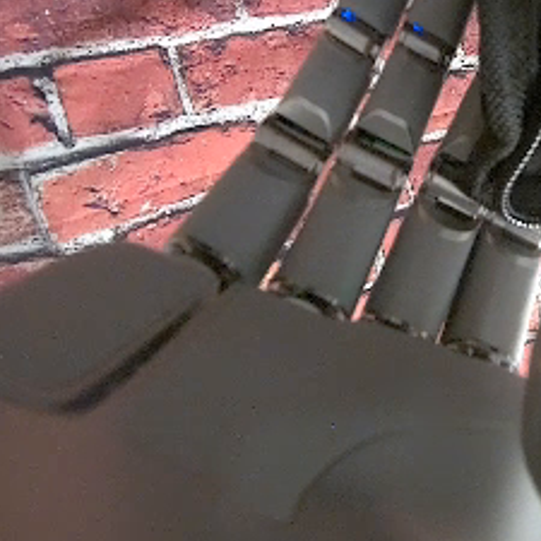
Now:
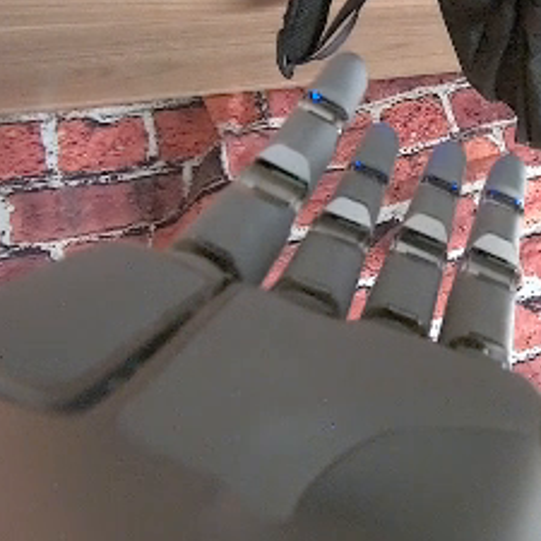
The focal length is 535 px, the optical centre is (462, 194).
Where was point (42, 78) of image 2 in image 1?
out of view
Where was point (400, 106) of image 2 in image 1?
out of view
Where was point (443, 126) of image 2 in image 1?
out of view
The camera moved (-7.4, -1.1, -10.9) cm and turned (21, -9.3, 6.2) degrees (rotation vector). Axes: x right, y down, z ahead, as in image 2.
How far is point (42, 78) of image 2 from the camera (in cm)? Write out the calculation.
Same point in image 1: out of view, so can't triangulate
Estimated depth ≈ 52.5 cm
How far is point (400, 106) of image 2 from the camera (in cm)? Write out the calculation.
Same point in image 1: out of view, so can't triangulate
Estimated depth ≈ 69.6 cm
